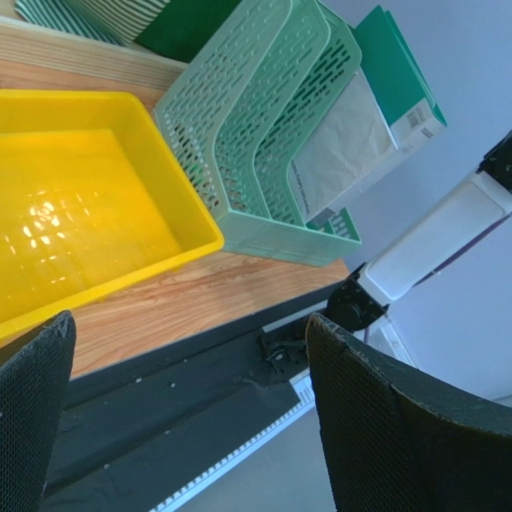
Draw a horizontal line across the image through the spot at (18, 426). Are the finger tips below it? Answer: no
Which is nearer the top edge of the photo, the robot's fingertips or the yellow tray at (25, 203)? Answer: the yellow tray at (25, 203)
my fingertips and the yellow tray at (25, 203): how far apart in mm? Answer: approx. 408 mm
